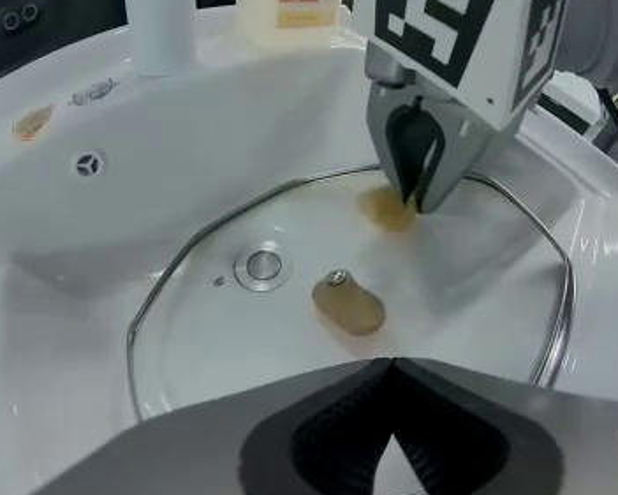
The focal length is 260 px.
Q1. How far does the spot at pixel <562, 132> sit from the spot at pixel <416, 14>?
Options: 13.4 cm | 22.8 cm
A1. 22.8 cm

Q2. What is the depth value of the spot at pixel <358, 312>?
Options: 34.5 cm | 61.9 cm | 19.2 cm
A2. 19.2 cm

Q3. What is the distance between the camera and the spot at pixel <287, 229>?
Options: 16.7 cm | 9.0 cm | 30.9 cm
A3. 30.9 cm

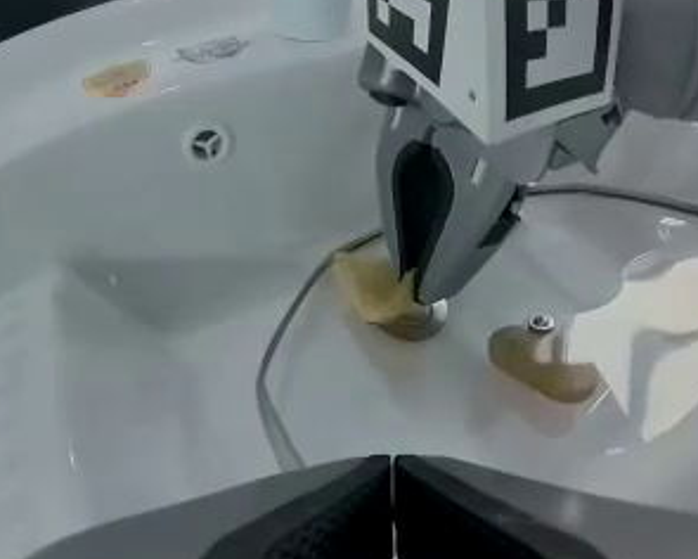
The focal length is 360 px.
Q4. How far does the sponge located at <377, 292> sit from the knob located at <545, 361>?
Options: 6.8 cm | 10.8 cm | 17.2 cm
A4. 10.8 cm

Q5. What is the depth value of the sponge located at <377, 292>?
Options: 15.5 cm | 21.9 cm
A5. 21.9 cm

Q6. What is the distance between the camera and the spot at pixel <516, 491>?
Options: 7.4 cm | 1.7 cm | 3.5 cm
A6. 7.4 cm

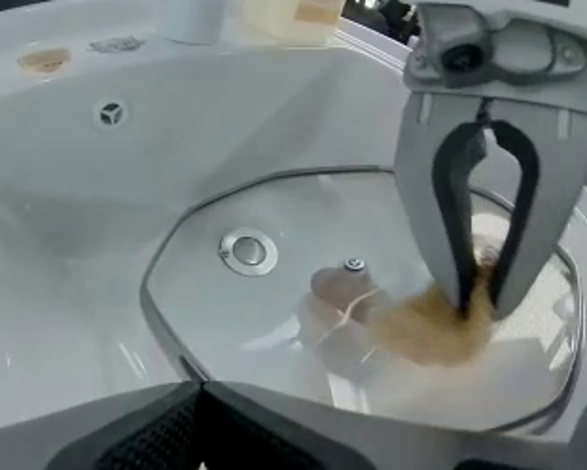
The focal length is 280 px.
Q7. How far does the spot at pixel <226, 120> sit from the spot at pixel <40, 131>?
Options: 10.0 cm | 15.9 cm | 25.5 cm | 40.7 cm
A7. 15.9 cm

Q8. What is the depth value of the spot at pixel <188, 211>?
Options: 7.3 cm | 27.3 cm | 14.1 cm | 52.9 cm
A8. 27.3 cm

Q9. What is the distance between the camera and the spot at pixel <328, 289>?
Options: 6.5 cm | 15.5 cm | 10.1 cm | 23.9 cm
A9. 23.9 cm

